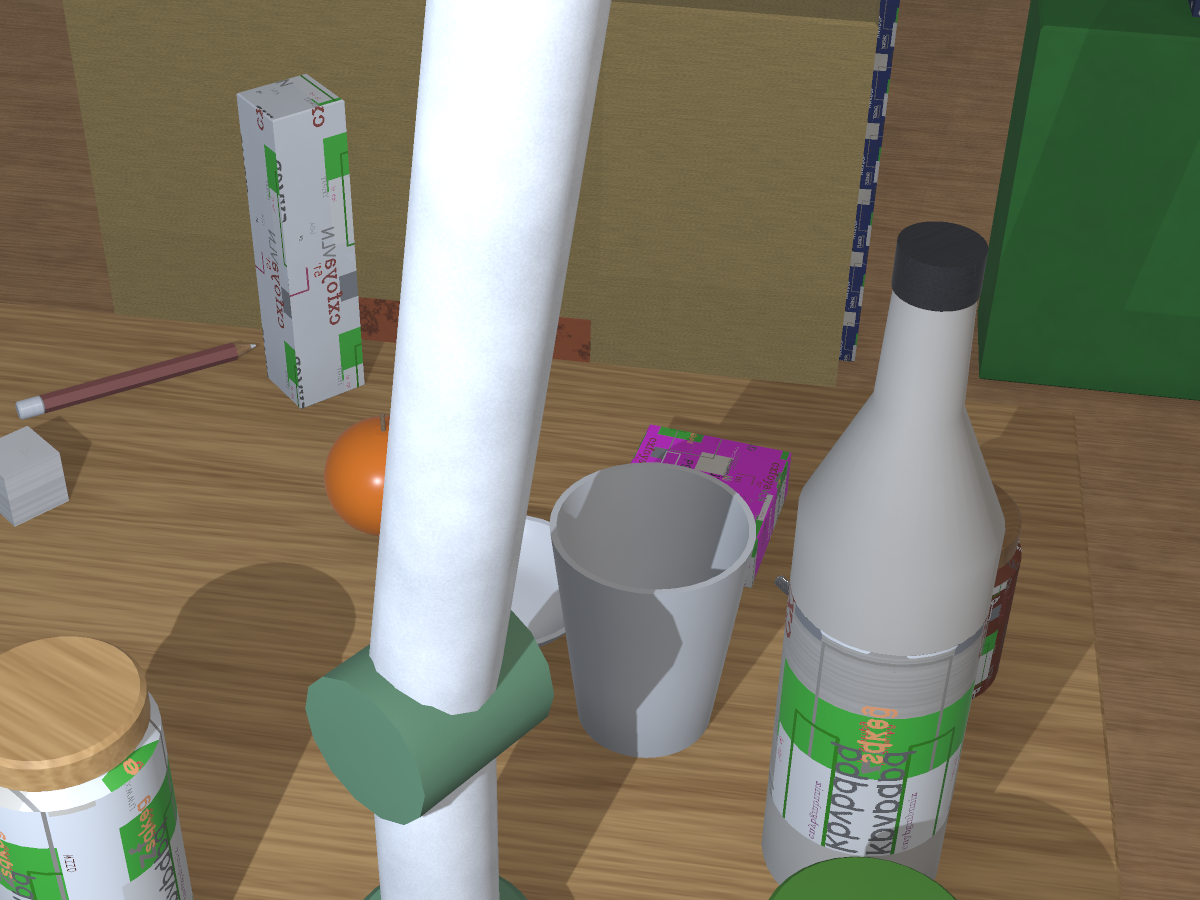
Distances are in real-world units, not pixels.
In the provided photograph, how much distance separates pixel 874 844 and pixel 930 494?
0.553ft

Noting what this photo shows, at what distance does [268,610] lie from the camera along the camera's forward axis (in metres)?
0.897

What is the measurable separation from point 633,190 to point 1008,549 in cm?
127.8

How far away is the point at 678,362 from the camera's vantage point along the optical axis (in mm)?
2158

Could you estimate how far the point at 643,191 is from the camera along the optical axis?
202.8 centimetres

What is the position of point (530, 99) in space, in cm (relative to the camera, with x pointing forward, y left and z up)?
(43.5, 1.7, 8.4)

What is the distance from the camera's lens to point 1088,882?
77.1cm

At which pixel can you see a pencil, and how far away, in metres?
[130,380], 1.038 metres

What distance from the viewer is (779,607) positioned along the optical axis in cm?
90.6

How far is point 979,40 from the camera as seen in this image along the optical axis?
11.063 feet

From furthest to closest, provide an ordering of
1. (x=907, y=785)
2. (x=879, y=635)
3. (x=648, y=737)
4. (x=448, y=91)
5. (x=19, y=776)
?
1. (x=648, y=737)
2. (x=907, y=785)
3. (x=879, y=635)
4. (x=19, y=776)
5. (x=448, y=91)

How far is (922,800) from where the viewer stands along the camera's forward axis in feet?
2.348

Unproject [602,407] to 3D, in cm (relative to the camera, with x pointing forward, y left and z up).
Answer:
(103.9, -0.1, 2.4)

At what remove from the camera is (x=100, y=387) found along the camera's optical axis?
1031 millimetres

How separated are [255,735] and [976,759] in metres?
0.329

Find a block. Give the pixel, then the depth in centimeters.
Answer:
(29, 476), 93.6 centimeters

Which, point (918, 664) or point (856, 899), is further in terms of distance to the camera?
point (918, 664)

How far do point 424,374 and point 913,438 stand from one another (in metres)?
0.204

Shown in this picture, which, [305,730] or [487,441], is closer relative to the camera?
[487,441]
